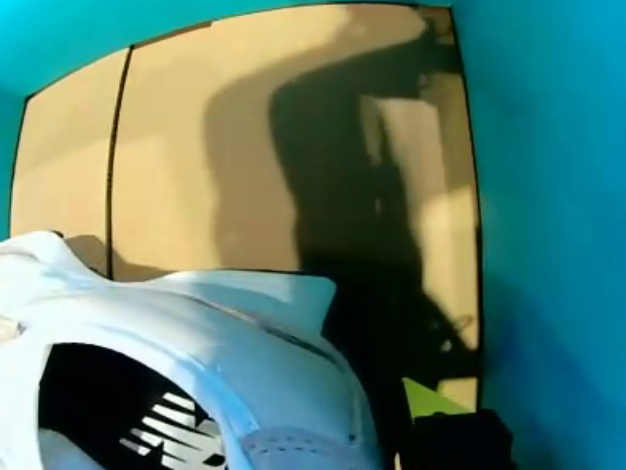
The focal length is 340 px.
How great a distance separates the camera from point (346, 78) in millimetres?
165

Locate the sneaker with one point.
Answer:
[271,405]

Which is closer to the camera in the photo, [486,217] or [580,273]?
[580,273]

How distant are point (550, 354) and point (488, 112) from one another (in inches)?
4.15

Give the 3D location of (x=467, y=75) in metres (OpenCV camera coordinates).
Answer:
(0.077, -0.086, 0.150)

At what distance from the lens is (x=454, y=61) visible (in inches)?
6.14

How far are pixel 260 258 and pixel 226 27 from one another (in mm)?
145

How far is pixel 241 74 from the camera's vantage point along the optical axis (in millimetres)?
175

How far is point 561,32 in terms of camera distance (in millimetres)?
63

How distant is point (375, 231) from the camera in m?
0.159

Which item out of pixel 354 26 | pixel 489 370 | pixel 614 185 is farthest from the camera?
pixel 354 26

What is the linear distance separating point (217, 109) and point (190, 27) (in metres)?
0.073

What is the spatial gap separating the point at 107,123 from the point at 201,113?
0.078 m

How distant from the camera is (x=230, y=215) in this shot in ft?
0.560

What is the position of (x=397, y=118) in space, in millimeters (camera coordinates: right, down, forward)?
(41, -59, 160)

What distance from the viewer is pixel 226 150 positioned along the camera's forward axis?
0.173m

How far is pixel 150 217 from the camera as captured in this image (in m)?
0.179

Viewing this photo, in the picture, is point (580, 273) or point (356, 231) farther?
point (356, 231)
